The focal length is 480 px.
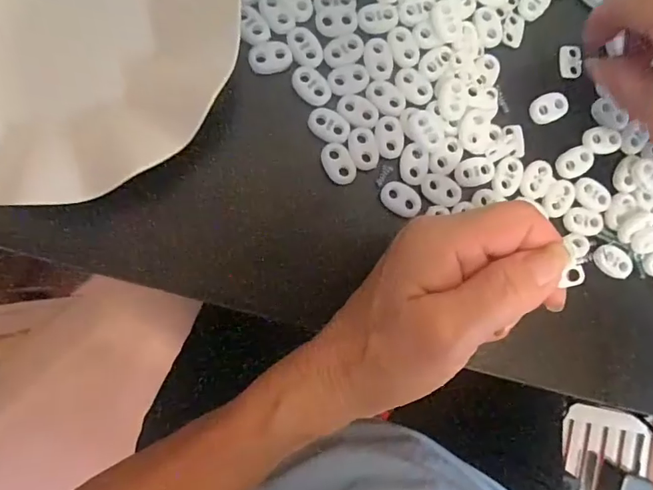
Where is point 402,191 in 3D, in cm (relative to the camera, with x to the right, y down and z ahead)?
(4.1, -2.8, 25.2)

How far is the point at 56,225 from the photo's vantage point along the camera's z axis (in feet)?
0.71

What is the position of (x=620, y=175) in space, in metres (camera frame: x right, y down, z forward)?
(0.169, -0.040, 0.265)

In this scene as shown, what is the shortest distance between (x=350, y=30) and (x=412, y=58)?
0.120ft

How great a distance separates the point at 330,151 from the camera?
0.25 m

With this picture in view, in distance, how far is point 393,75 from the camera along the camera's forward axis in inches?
10.11

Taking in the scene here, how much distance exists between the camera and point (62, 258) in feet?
0.73

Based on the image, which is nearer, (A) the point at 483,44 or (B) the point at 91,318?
(A) the point at 483,44

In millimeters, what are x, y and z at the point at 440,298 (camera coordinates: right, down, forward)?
(42, 20, 173)

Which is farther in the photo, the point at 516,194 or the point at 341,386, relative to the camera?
the point at 516,194

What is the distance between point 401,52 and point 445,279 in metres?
0.14

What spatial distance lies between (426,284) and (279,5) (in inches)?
6.67

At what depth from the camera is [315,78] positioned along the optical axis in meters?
0.25

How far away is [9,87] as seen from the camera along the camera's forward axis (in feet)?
0.78

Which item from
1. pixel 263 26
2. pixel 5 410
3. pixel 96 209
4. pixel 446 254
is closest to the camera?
pixel 446 254

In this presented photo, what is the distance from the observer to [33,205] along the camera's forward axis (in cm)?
21.3

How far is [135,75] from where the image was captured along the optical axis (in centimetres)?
24.4

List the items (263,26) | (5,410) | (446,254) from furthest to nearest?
(5,410) > (263,26) > (446,254)

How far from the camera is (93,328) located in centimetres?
97.3

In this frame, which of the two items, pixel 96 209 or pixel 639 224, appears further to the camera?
pixel 639 224

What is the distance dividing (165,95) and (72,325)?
0.84 metres

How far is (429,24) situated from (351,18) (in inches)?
1.69

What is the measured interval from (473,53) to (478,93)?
0.075 feet
